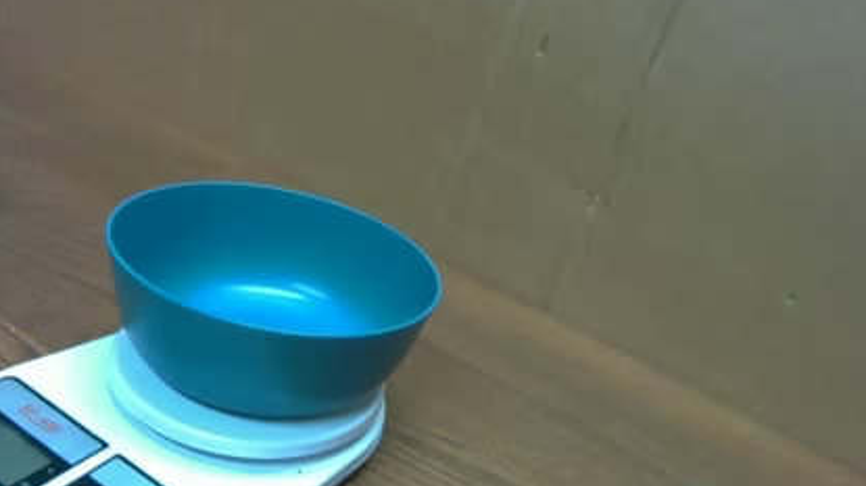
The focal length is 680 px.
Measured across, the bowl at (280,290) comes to 0.15 m.
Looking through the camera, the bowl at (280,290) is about 0.42 m away.
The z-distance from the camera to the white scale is 0.30 m.
